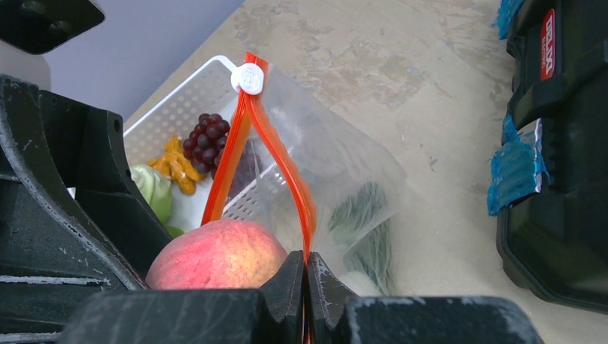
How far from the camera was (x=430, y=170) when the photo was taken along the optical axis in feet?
1.378

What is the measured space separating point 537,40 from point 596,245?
0.222 m

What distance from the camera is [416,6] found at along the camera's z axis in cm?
52.7

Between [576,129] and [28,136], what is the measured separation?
32.1 centimetres

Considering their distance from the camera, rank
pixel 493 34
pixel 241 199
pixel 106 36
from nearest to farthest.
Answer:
pixel 241 199 → pixel 493 34 → pixel 106 36

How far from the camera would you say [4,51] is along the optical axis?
151mm

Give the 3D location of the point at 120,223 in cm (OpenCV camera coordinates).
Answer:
(-10.9, 3.1, 19.5)

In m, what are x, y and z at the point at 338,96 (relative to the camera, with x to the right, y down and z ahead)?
(0.052, -0.115, 0.501)

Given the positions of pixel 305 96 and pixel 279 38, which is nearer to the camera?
pixel 305 96

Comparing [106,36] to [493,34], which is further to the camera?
[106,36]

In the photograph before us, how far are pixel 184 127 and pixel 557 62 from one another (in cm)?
47.8

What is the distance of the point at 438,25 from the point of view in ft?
1.647

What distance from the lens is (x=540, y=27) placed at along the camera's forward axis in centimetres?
31.5

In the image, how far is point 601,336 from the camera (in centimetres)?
31.1

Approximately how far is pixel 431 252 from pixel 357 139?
17.4cm

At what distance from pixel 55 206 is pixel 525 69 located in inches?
15.24

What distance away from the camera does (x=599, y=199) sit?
187 mm

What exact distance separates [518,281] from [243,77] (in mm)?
346

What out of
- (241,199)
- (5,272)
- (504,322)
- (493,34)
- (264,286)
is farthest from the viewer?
(493,34)

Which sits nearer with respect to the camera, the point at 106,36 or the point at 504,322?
the point at 504,322

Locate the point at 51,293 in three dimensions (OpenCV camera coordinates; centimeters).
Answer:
(-10.2, 4.9, 13.2)

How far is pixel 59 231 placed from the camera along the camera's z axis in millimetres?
131

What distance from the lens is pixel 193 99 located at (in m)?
0.501
